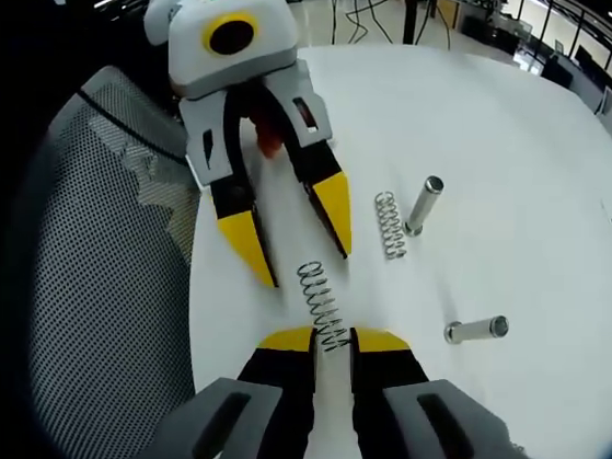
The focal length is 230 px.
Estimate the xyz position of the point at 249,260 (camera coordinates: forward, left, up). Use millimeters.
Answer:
(128, 32, -17)

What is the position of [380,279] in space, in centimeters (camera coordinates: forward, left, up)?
(15.5, -5.2, -3.6)

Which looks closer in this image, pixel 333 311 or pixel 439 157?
pixel 333 311

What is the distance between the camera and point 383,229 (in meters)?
0.17

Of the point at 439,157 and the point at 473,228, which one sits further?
the point at 439,157

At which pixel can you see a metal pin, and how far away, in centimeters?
[425, 203], 12.9 centimeters

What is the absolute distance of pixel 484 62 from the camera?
32.1 centimetres

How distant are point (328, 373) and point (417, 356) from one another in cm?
6.1

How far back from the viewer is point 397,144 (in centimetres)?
21.4

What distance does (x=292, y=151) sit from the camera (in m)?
0.14

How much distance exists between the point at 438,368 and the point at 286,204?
0.578 ft

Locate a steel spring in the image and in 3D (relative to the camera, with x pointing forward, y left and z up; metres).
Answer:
(319, 290), at (0.159, -0.009, -0.043)

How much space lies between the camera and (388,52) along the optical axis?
13.46 inches

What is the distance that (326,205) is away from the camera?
0.13 meters

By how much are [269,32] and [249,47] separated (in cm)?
1.4

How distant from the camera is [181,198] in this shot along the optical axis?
215 mm

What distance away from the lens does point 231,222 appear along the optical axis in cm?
12.5

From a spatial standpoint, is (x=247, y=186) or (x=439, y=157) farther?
(x=439, y=157)

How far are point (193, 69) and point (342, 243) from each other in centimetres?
13.1
